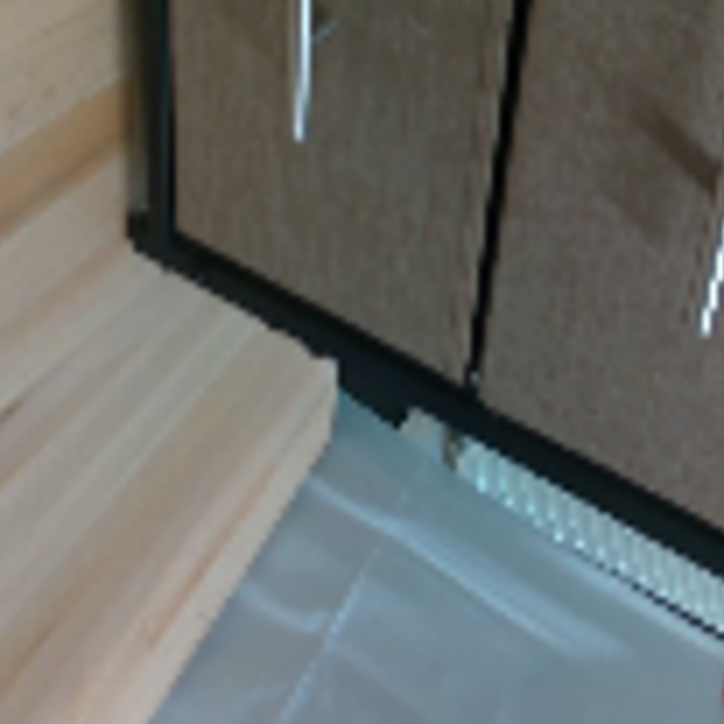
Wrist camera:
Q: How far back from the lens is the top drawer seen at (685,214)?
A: 15.3 in
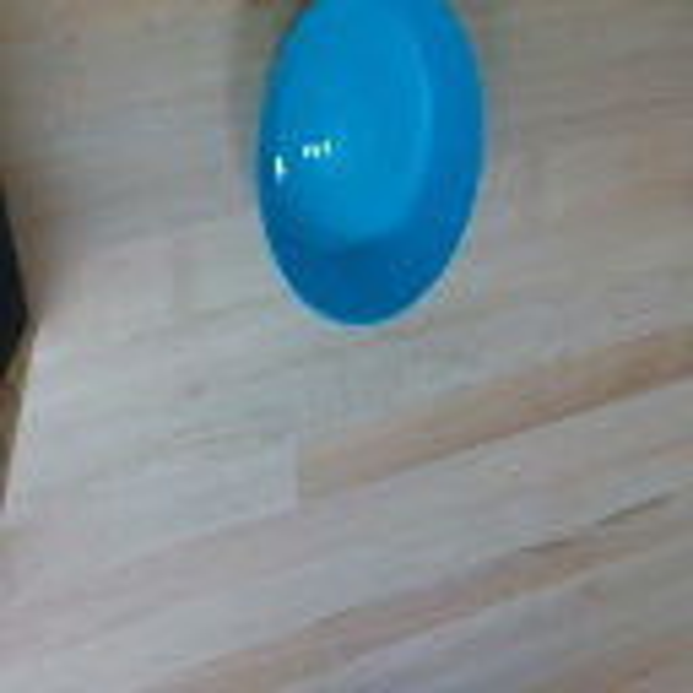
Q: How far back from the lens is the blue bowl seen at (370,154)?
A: 13.3 in
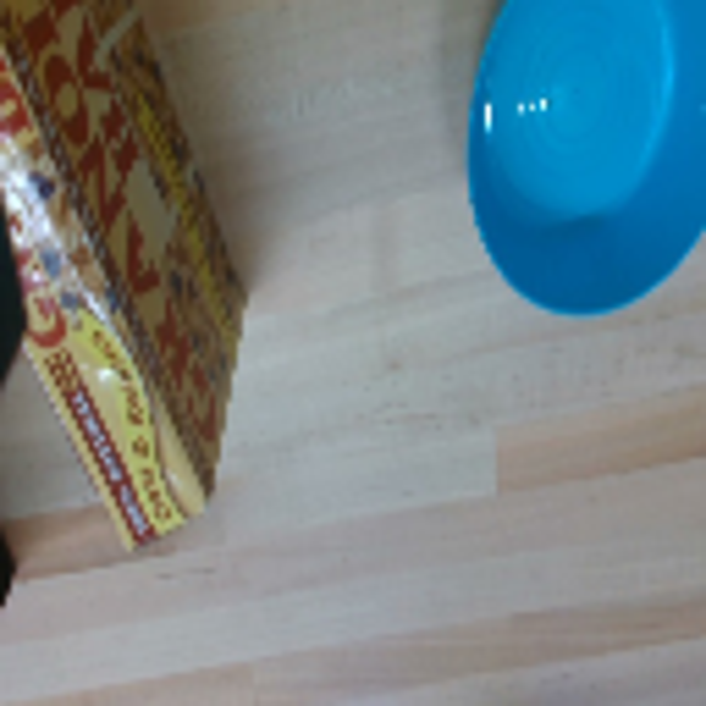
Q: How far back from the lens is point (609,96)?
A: 11.7 in
